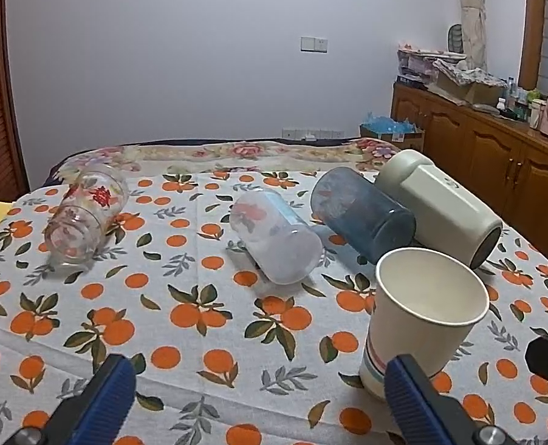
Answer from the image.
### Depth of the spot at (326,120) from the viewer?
236.4 cm.

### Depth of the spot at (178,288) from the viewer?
30.5 cm.

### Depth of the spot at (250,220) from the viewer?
32.9 cm.

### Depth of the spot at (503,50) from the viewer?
174.4 cm.

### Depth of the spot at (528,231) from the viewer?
135.8 cm.

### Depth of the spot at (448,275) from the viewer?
21.6 cm.

